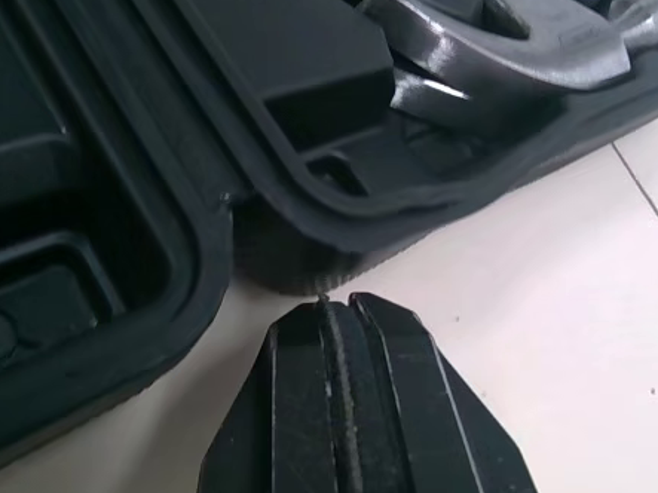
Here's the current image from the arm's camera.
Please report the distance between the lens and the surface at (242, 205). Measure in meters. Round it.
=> roughly 0.09 meters
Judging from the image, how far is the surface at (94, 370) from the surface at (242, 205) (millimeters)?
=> roughly 33 millimeters
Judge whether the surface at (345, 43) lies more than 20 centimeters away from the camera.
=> no
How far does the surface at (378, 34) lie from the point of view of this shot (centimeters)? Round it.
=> roughly 12 centimeters
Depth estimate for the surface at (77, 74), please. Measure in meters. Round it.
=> roughly 0.09 meters
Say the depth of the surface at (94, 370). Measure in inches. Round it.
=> roughly 3 inches
